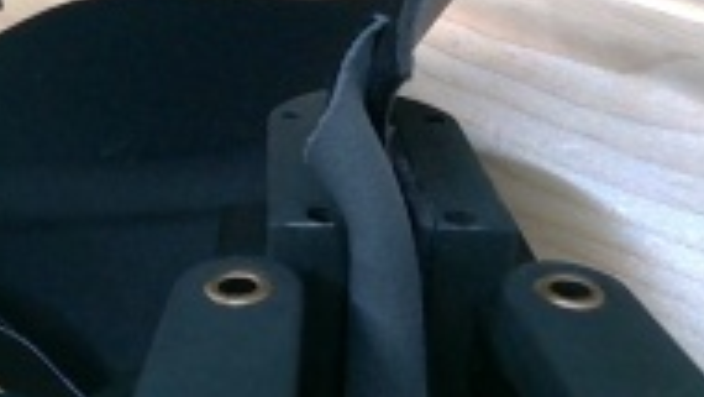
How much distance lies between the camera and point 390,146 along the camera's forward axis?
0.100 metres

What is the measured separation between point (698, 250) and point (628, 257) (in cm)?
1.5

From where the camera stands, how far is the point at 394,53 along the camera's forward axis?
9.6cm

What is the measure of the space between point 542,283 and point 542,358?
11mm

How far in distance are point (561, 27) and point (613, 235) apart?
74mm

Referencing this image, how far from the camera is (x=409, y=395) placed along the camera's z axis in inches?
3.14

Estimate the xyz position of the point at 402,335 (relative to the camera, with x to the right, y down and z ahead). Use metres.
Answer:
(0.005, 0.013, 0.080)

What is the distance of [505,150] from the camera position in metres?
0.228

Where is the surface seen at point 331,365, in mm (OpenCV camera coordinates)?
(-2, 16, 82)

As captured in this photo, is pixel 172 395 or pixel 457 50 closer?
pixel 172 395

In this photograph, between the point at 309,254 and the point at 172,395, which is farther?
the point at 309,254

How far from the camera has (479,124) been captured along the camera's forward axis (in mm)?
236

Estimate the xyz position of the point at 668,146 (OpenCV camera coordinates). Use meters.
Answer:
(0.081, -0.014, 0.212)

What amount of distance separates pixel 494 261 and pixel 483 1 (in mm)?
196

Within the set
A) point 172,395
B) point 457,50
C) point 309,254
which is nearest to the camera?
point 172,395

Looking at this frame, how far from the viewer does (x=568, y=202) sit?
0.699 ft

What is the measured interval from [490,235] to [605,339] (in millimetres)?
16

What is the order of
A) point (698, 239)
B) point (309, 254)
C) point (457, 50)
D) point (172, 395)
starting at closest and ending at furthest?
point (172, 395) → point (309, 254) → point (698, 239) → point (457, 50)

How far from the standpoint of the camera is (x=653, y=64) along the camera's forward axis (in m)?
0.227

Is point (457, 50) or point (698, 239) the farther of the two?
point (457, 50)

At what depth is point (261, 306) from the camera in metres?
0.073

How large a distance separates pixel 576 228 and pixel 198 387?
161mm

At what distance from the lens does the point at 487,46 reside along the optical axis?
0.252 meters
